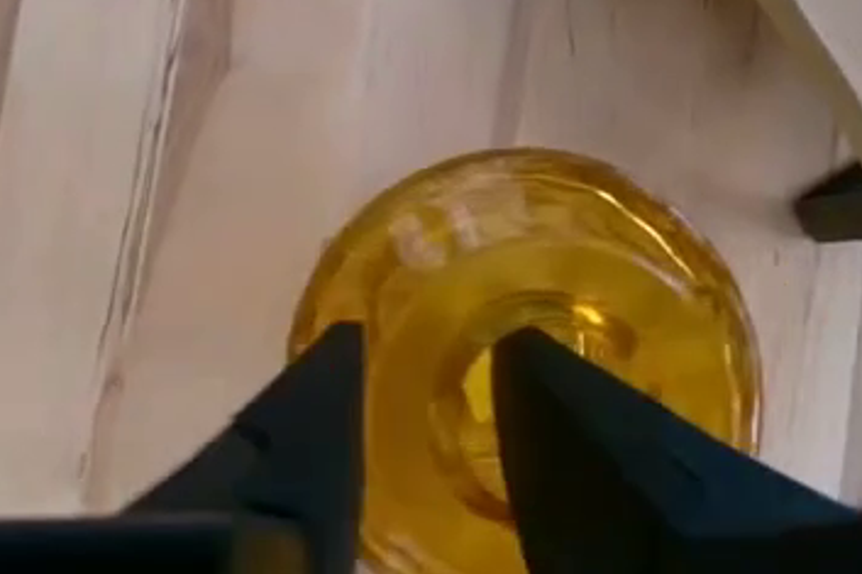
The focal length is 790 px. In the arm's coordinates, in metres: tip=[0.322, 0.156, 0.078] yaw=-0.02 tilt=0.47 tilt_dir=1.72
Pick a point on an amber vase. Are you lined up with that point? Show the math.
Amber vase: at (565, 243)
Spot straight below the gripper: (441, 352)
Gap right in the image ≈ 0.016 m
Gap up in the image ≈ 0.015 m
Image right, in the arm's axes = (cos(yaw), sin(yaw)) = (cos(-0.02), sin(-0.02)) = (1.000, -0.020)
Image up, in the arm's axes = (-sin(yaw), cos(yaw)) = (0.020, 1.000)
Move = gap right × image right + gap up × image up = 0.016 × (1.000, -0.020) + 0.015 × (0.020, 1.000) = (0.016, 0.015) m
Goal = tip + move = (0.322, 0.156) + (0.016, 0.015) = (0.338, 0.171) m
Distance to move = √(0.016² + 0.015²) = 0.022 m
Lined up (within 0.02 m)? 0.022 ≥ 0.02, so no
